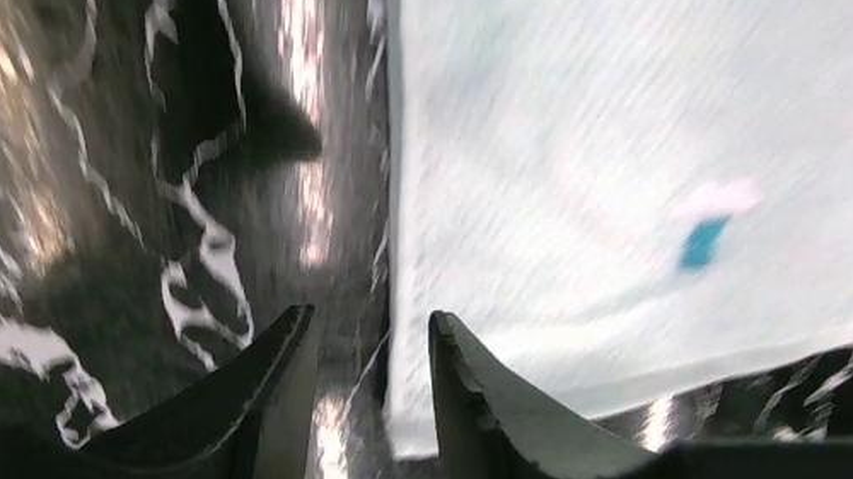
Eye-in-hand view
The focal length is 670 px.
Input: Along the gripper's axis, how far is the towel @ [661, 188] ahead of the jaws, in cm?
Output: 8.1 cm
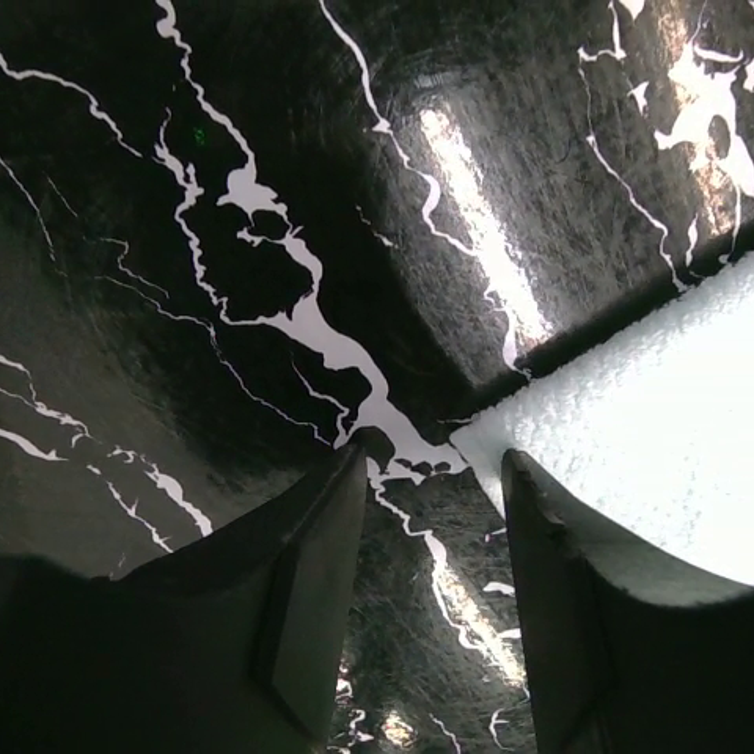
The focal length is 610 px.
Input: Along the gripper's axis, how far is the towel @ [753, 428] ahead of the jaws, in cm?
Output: 2.2 cm
